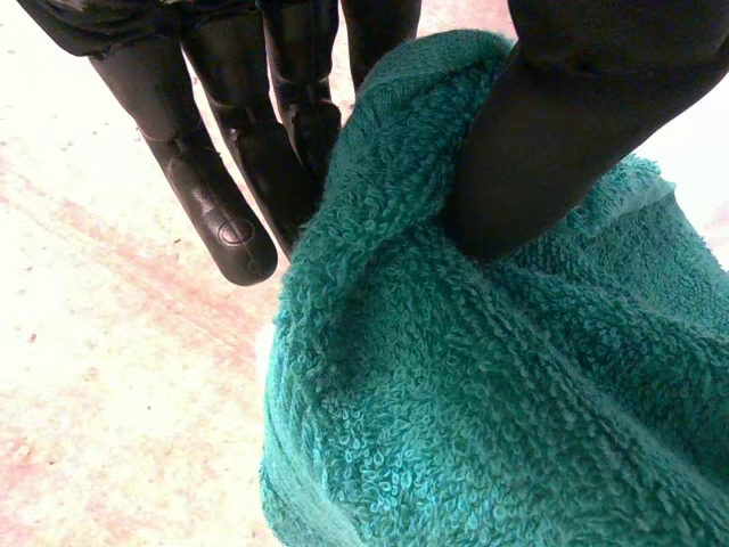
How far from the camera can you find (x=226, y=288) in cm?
67.1

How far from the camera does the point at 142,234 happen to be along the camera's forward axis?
64.4 centimetres

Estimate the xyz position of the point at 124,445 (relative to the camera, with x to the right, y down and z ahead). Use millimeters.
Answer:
(-317, 221, 585)

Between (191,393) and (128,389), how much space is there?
0.082 meters

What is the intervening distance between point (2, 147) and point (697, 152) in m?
0.900

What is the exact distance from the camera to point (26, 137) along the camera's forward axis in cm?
61.6

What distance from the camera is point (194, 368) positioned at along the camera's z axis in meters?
0.634

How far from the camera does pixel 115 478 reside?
573 millimetres

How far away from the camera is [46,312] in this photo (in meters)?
0.583

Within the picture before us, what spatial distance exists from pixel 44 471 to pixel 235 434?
0.229 m

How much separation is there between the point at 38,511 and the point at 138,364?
0.199m

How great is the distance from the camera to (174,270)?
0.651 metres

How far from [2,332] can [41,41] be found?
0.421m

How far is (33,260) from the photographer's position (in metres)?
0.590

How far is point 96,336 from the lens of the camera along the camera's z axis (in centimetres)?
59.8

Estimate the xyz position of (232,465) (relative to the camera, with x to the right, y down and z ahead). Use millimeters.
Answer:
(-187, 265, 626)

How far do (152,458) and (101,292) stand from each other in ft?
0.773

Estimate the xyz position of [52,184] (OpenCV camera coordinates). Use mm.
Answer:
(-435, -130, 616)
